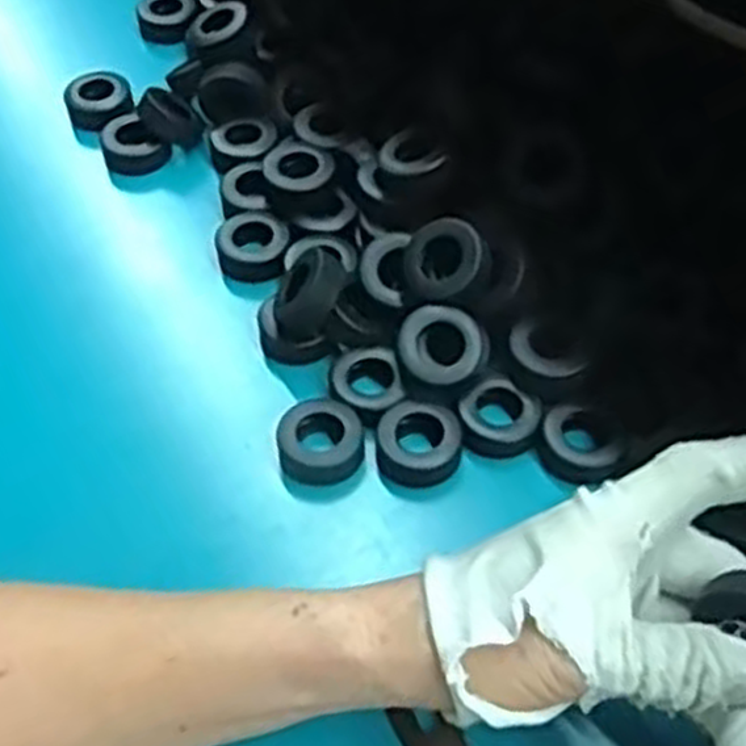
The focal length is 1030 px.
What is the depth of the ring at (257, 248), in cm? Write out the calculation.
Endpoints: (214, 244), (290, 244)
Real span ≈ 3.8 cm
Apparent span = 290 − 214 = 76 px
Depth = focal length × real span / apparent span = 1030 × 3.8 / 76 = 51.5 cm
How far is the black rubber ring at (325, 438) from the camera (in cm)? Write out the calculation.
Endpoints: (319, 399), (319, 488)
Real span ≈ 3.8 cm
Apparent span = 488 − 399 = 89 px
Depth = focal length × real span / apparent span = 1030 × 3.8 / 89 = 44.0 cm
